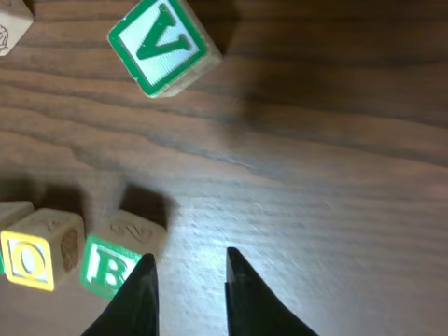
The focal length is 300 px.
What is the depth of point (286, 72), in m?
0.128
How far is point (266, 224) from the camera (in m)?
0.147
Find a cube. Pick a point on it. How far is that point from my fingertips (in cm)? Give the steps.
Where the fingertips would meet: pixel (182, 277), depth ≈ 9.5 cm
Cube: pixel (160, 40), depth ≈ 10.9 cm
Forward = object depth - fingertip depth = 10.9 - 9.5 = 1.4 cm
Right of the fingertips ≈ -0.8 cm
Down from the fingertips ≈ -8.0 cm
Total distance = √(forward² + right² + down²) = √(1.4² + (-0.8)² + (-8.0)²) = 8.2 cm
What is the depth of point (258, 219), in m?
0.147
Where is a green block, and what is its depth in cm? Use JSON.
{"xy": [109, 260], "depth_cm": 13.9}
